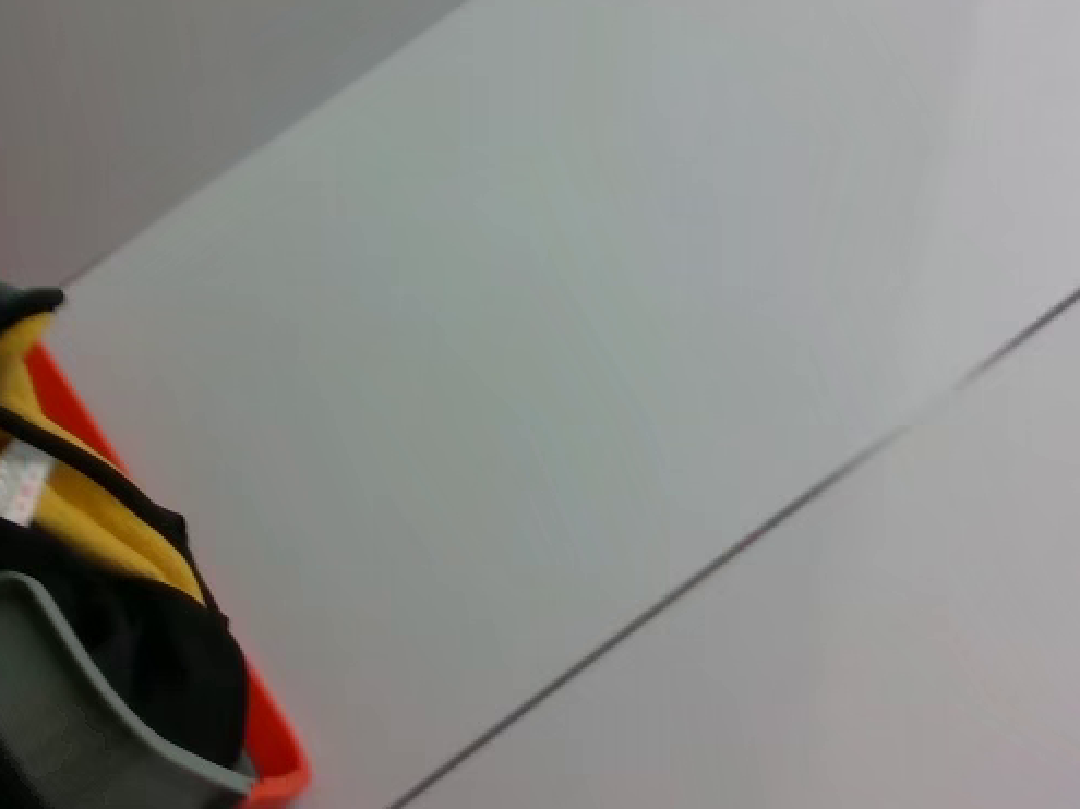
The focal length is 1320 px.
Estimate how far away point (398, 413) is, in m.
0.713
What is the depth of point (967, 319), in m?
0.650
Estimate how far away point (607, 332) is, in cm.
69.9
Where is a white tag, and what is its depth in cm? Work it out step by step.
Location: (20, 472)
Endpoints: (2, 516), (31, 445)
Apparent size = √((31 - 2)² + (516 - 445)²) = 77 px
Physical size ≈ 3.1 cm
Depth = focal length × physical size / apparent size = 1320 × 3.1 / 77 = 53.1 cm
